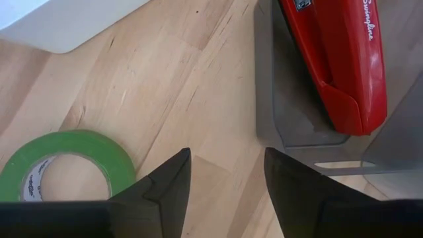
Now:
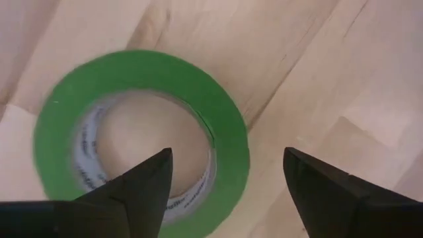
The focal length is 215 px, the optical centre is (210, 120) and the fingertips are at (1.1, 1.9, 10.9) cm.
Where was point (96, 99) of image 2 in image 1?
[37, 160]
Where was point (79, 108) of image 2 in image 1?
[27, 166]
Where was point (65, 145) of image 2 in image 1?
[16, 189]
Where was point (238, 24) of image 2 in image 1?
[124, 110]
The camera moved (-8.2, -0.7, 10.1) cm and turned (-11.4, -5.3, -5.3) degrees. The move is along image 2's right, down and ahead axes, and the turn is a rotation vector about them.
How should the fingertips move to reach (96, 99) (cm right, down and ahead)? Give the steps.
Match in image 1: (37, 160)
Lens distortion: small, but the point shifts too little to triangulate reliably
Estimated depth ≈ 10.8 cm
Right of the camera = (x - centre x) · depth / focal length = (96 - 210) · 10.8 / 215 = -5.7 cm
Down from the camera = (y - centre y) · depth / focal length = (99 - 120) · 10.8 / 215 = -1.1 cm
Offset = (right, down, depth) - fingertips = (-5.7, -1.1, 10.8) - (1.1, 1.9, 10.9) = (-6.8, -3.0, -0.1) cm
If I closed now, would that point be between the fingertips? no
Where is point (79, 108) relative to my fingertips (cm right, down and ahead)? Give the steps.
Match in image 1: (27, 166)
Lens distortion: small, but the point shifts too little to triangulate reliably
Estimated depth ≈ 10.8 cm
Right of the camera = (x - centre x) · depth / focal length = (79 - 210) · 10.8 / 215 = -6.6 cm
Down from the camera = (y - centre y) · depth / focal length = (108 - 120) · 10.8 / 215 = -0.6 cm
Offset = (right, down, depth) - fingertips = (-6.6, -0.6, 10.8) - (1.1, 1.9, 10.9) = (-7.7, -2.5, -0.1) cm
If I closed now, would that point be between the fingertips? no
